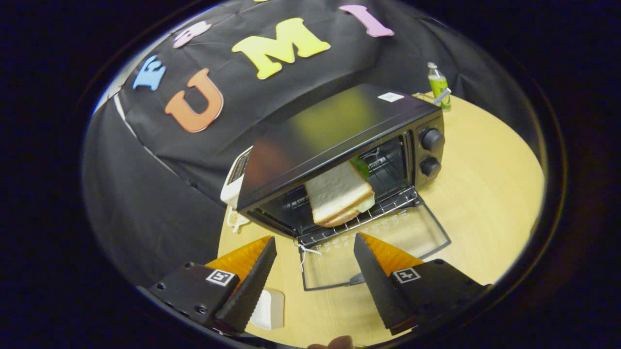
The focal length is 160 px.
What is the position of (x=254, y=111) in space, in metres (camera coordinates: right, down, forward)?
(-0.252, -0.313, 0.562)

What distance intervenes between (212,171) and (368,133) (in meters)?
0.800

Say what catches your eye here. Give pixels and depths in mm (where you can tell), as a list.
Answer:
- green bottle [439,85]
- wire rack [359,218]
- small white string [306,249]
- sandwich [339,197]: 240 mm
- white appliance [235,182]: 311 mm
- table [485,194]

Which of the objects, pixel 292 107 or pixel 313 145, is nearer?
pixel 313 145

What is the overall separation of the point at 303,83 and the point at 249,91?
227 mm

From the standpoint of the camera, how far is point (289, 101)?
22.09 inches

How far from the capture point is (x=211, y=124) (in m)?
0.554

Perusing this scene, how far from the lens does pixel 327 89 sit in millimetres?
543

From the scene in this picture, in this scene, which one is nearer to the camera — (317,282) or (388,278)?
(388,278)

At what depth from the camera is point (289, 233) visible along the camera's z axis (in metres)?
0.266

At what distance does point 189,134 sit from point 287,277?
2.591ft

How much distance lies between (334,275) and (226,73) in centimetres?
83.8

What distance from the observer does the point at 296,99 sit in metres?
0.557

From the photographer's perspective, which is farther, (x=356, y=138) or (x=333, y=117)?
(x=333, y=117)

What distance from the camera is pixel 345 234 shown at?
0.292 metres

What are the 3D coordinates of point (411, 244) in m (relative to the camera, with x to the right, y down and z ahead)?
(0.170, 0.138, 0.211)

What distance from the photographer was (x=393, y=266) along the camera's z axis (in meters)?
0.077

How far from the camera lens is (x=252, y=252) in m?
0.104
